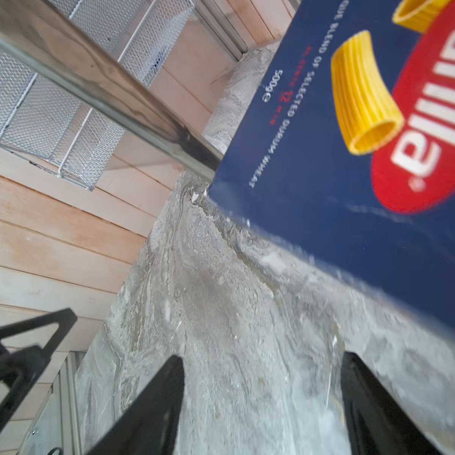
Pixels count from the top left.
How much should the hand move up or down, in its own frame, to line up with the Spaghetti box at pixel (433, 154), in centimetres? Reply in plain English.

Roughly 7.1 centimetres up.

Find the left/right offset of the Spaghetti box relative to the tips of the gripper. In centimetres, please. Reply in plain English.

For the Spaghetti box: 5.3 centimetres to the right.

Compute the distance along the gripper's forward axis from the finger tips to the Spaghetti box. In centimetres, please. Reply in plain English.

Roughly 1.2 centimetres ahead of the tips.

